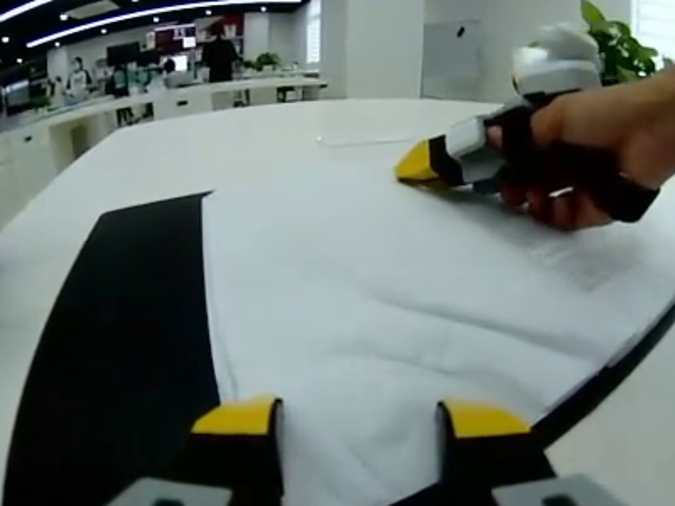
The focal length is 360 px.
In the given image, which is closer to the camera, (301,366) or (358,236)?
(301,366)

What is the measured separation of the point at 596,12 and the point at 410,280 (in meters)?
1.001

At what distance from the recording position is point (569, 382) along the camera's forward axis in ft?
0.384

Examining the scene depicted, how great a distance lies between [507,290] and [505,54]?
3.282 meters

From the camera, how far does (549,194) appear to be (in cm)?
23.2

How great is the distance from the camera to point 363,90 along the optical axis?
8.780 ft

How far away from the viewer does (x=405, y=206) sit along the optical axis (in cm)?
27.0

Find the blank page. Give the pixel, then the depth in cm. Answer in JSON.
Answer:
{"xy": [375, 277], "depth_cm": 19.3}

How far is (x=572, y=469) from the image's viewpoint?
8.9cm

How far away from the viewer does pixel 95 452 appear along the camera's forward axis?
97mm

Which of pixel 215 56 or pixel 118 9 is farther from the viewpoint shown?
pixel 118 9

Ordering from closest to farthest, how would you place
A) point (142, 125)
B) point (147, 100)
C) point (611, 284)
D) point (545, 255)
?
point (611, 284) → point (545, 255) → point (142, 125) → point (147, 100)

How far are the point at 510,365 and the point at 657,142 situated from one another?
0.499ft

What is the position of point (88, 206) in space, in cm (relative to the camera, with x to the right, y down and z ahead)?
(-27.4, -4.8, 31.7)

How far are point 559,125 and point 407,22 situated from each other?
118.28 inches

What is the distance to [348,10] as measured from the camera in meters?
2.294

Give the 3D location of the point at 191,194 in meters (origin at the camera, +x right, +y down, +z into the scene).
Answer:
(-0.144, -0.056, 0.325)

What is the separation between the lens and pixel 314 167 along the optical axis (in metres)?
0.386
